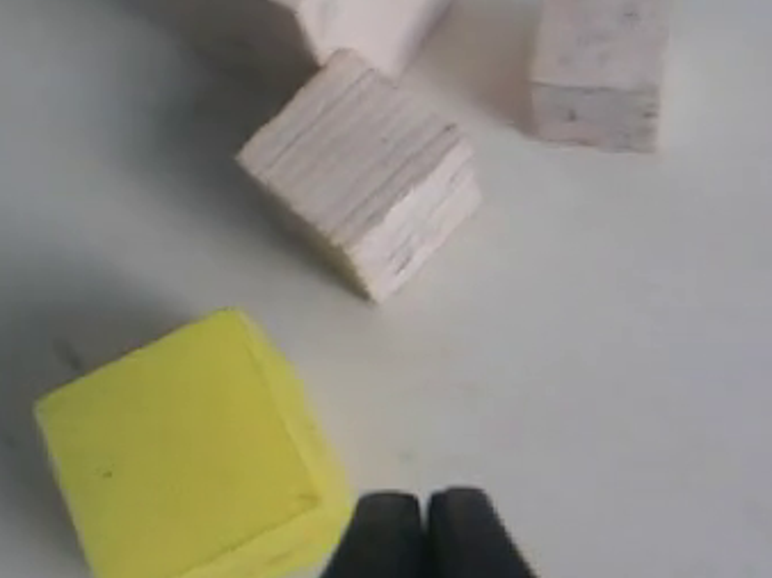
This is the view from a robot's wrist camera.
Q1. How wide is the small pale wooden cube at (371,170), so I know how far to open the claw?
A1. 64 millimeters

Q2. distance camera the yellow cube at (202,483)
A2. 285 millimeters

